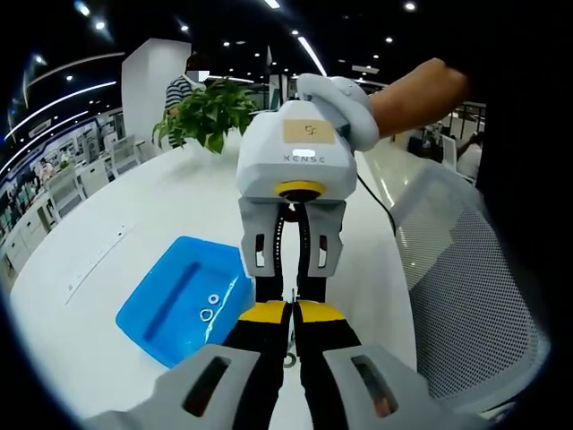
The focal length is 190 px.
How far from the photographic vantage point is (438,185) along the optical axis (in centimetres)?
29.3

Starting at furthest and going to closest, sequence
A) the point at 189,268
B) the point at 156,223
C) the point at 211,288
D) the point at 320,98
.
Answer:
the point at 156,223
the point at 189,268
the point at 211,288
the point at 320,98

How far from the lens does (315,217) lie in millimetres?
148

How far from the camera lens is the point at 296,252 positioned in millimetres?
303

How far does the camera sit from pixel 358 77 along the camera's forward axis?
4379 millimetres

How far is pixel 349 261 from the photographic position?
0.936ft

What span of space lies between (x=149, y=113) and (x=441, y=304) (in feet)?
11.21

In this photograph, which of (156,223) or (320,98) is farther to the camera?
(156,223)

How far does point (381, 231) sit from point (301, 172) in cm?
32.0

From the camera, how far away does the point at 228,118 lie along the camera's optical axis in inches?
22.27

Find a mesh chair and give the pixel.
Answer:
[465, 268]

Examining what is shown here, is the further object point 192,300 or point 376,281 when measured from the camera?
point 376,281

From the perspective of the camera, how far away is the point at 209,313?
0.655 ft

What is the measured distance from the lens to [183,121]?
0.53 metres

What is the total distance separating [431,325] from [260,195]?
0.29 metres

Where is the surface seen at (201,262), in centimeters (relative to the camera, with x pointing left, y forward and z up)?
(13.7, 26.2, -7.2)

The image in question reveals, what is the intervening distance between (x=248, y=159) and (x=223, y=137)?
593 mm

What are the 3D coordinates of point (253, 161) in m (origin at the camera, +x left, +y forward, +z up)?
(0.017, 0.083, 0.025)

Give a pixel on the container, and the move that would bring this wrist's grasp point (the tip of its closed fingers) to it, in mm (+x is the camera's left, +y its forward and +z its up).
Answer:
(161, 309), offset (179, 74, -68)
